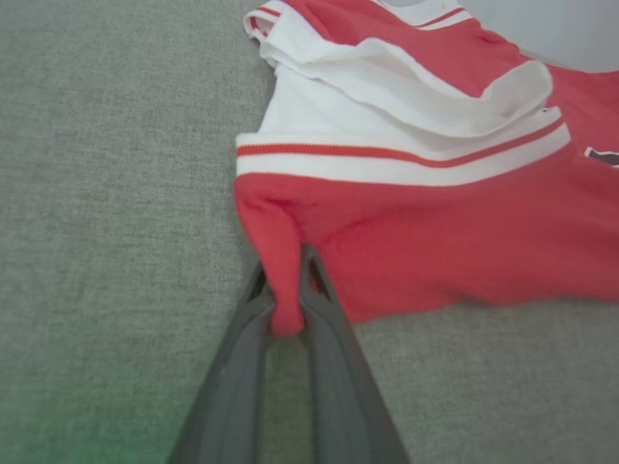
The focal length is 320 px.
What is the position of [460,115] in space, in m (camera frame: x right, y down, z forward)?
(0.069, -0.054, 0.150)

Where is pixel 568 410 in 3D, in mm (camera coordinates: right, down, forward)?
(95, 65, 114)

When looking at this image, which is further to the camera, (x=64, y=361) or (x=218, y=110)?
(x=218, y=110)

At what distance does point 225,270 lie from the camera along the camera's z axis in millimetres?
98

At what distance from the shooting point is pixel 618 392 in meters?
0.126

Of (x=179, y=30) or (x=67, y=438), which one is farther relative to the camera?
(x=179, y=30)

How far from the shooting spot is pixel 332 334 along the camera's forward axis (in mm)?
72

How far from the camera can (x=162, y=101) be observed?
0.415 ft

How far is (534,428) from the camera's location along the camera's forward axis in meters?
0.106

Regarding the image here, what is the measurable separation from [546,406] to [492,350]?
0.089ft

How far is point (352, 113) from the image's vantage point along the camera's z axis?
142 millimetres

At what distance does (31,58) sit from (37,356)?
0.409ft

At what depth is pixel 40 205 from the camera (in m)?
0.090

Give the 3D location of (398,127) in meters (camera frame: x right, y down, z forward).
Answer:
(0.039, -0.046, 0.144)

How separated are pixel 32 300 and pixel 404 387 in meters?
0.113

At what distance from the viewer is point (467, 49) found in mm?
244

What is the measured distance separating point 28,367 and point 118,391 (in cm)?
2.4

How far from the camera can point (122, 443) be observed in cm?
7.0

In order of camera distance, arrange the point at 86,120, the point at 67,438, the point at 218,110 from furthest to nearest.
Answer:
the point at 218,110 > the point at 86,120 > the point at 67,438

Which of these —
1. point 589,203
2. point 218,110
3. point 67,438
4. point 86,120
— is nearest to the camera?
point 67,438

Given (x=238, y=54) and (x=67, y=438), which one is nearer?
(x=67, y=438)

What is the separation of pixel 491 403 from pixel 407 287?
4.8 centimetres

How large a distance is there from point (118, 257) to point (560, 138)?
0.630 feet
